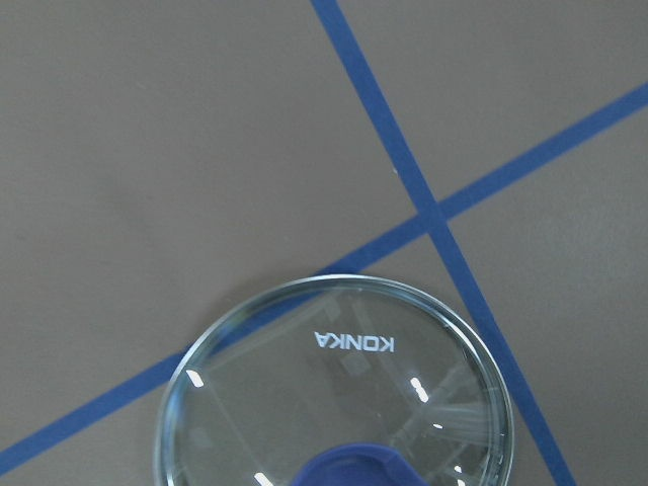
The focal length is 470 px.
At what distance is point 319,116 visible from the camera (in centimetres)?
22.7

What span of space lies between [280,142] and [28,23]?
12.4cm

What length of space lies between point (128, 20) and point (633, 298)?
293 millimetres

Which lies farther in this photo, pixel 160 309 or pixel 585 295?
pixel 585 295

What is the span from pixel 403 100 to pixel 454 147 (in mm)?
35

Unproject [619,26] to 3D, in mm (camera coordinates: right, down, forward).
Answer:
(154, -114, 243)

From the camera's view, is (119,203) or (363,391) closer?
(119,203)

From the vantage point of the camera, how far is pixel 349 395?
248 mm

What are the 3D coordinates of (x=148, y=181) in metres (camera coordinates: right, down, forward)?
(-0.083, -0.030, 0.223)

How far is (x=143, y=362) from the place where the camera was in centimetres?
23.2

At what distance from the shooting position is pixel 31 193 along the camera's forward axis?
0.218 metres

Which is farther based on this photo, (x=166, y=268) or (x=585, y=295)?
(x=585, y=295)

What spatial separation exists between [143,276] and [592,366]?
0.240 m

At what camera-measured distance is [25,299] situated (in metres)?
0.223

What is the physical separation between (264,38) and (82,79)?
0.282 feet

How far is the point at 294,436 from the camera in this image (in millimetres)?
248

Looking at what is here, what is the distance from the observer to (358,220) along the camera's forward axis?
236 millimetres

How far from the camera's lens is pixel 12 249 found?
0.220 metres

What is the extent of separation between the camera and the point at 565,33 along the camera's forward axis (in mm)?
240

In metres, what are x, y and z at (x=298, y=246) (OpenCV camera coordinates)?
(-0.013, 0.001, 0.233)

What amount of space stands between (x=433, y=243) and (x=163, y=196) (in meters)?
0.136
